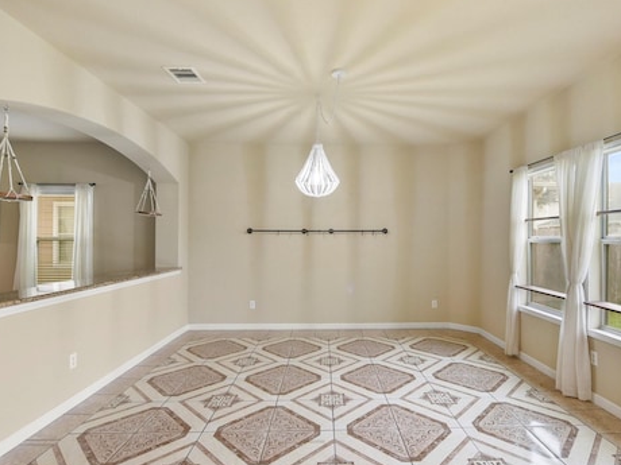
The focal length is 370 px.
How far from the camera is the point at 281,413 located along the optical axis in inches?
118

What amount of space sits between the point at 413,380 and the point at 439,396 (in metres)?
0.39

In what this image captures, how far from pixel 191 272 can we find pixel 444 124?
4082 mm

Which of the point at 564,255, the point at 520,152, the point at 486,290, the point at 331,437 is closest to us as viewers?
the point at 331,437

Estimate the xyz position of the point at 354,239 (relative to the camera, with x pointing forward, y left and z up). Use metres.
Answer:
(5.57, -0.68, -0.10)

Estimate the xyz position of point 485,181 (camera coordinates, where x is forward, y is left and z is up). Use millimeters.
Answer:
(5044, -2448, 716)

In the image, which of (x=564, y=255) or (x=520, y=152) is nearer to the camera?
(x=564, y=255)

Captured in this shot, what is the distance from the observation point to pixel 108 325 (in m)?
3.74

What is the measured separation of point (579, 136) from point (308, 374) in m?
3.38

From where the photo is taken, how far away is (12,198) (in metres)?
2.69

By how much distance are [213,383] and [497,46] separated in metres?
3.74

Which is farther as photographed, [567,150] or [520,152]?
[520,152]

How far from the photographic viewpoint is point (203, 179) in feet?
18.4

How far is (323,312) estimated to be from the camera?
557cm

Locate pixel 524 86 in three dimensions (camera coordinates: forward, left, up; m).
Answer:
(3.32, -1.98, 1.35)

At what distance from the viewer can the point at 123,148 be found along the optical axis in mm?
4186

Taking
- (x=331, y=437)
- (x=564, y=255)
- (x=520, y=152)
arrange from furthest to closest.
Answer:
(x=520, y=152)
(x=564, y=255)
(x=331, y=437)

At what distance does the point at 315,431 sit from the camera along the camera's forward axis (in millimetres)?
2700

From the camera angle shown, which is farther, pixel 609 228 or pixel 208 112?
pixel 208 112

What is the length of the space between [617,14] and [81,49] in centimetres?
367

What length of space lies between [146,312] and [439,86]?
3.99 metres

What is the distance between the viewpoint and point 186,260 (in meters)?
5.56

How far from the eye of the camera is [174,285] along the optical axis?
518cm
